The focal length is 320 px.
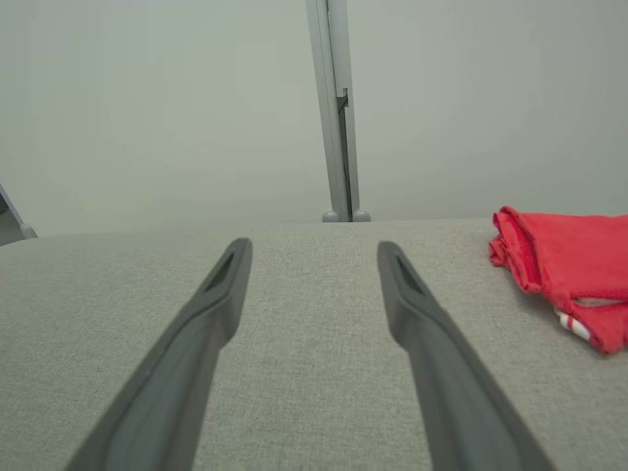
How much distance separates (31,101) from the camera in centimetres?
75.5

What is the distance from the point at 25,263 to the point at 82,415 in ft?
1.198

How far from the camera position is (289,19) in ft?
1.829

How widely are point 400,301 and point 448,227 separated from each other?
0.339m

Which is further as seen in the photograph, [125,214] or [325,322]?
[125,214]

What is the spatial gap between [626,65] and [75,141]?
3.755 ft

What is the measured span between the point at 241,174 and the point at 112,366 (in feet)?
1.771

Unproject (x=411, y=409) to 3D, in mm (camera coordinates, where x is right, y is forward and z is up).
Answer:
(59, 193, -106)

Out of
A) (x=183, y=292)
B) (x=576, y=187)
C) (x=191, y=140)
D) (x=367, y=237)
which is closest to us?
(x=183, y=292)

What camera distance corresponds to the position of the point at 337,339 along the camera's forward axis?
246 mm

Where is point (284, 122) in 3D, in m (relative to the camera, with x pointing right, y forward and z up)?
(-0.062, 0.653, 0.234)

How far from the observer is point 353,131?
2.084 ft

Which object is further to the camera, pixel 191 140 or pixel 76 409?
pixel 191 140

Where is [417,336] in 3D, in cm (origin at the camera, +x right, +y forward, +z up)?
(2.5, 7.6, -2.4)

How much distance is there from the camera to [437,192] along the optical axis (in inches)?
26.00

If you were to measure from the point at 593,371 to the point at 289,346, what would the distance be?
20.5 cm

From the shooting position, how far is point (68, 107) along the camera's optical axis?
29.19 inches

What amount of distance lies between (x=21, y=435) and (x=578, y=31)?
0.818 metres

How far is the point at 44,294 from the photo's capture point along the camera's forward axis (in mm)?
364

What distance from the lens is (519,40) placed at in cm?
50.0

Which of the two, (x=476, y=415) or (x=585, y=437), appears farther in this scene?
(x=585, y=437)

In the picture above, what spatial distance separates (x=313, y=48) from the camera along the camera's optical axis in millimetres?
575

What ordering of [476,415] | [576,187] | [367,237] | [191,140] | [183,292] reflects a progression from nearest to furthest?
1. [476,415]
2. [183,292]
3. [367,237]
4. [576,187]
5. [191,140]
